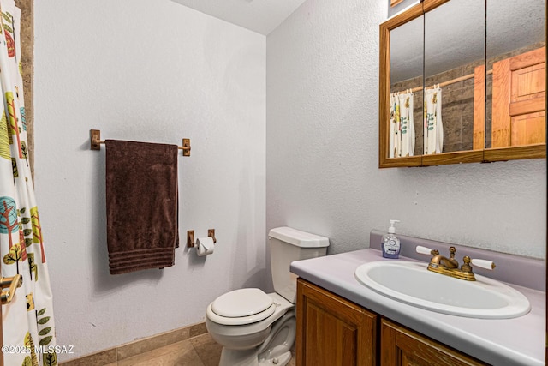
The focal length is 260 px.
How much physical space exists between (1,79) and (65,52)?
2.53 ft

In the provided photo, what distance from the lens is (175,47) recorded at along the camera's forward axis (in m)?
1.83

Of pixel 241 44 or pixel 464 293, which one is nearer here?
pixel 464 293

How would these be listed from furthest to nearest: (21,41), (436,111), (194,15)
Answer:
1. (194,15)
2. (21,41)
3. (436,111)

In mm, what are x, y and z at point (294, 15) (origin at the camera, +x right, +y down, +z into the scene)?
(152, -1216, 1896)

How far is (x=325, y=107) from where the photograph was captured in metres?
1.63

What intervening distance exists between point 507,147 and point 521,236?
0.31 meters

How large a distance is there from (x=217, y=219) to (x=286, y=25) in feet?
5.14

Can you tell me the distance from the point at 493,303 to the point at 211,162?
5.68ft

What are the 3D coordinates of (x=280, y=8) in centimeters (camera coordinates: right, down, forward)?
(5, -124, 186)

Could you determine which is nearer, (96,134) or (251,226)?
(96,134)

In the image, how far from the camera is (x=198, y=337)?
1902mm

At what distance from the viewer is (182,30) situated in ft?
6.08

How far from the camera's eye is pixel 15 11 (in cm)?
108

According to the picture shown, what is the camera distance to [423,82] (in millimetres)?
1108

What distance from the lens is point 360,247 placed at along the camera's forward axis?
141 centimetres

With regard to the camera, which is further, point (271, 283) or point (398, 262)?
point (271, 283)

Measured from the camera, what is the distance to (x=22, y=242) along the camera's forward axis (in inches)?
37.4

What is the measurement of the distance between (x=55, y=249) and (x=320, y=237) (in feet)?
5.06

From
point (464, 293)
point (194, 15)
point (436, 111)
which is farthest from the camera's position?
point (194, 15)

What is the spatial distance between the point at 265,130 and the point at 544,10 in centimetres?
169

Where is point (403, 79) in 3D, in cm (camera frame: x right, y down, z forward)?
(58, -47, 117)

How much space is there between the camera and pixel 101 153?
1.62 metres
